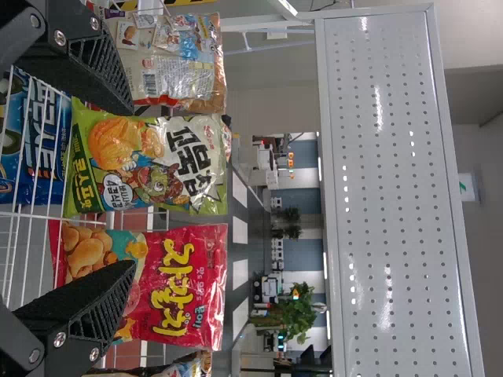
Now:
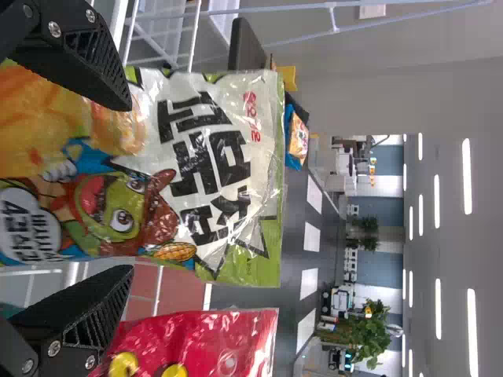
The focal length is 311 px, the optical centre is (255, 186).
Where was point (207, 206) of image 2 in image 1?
[194, 179]
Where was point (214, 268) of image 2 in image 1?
[197, 208]
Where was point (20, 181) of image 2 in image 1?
[113, 171]
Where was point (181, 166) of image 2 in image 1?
[181, 162]
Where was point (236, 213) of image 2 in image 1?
[206, 181]
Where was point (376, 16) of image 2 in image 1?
[280, 38]
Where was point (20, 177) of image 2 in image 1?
[113, 169]
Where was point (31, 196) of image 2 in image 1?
[118, 177]
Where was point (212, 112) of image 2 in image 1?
[191, 136]
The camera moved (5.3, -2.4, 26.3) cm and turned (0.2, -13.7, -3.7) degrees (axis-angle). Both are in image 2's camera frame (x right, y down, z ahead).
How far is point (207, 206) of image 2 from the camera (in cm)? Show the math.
Match in image 1: (194, 179)
Lens distortion: small
With the camera's turn undone = (194, 179) rotated by (-0.2, 13.7, 3.7) degrees = (270, 179)
Parallax in x = 270 - 207 = 63 px
Pixels from centre = 270 - 255 = 15 px
Depth = (focal length * move right - pixels from centre * move ahead) / parallax = (311 * 5.3 - 15 * 26.3) / 63 = (1648.3 - 394.5) / 63 = 1253.8 / 63 = 19.9 cm
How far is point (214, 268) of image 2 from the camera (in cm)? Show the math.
Match in image 1: (197, 208)
Lens distortion: small
With the camera's turn undone = (197, 208) rotated by (-0.2, 13.7, 3.7) degrees = (271, 207)
Parallax in y = 207 - 268 = -61 px
Pixels from centre = 207 - 186 = 21 px
Depth = (focal length * move down - pixels from centre * move ahead) / parallax = (311 * (-2.4) - 21 * 26.3) / (-61) = (-746.4 - 552.3) / (-61) = -1298.7 / (-61) = 21.3 cm
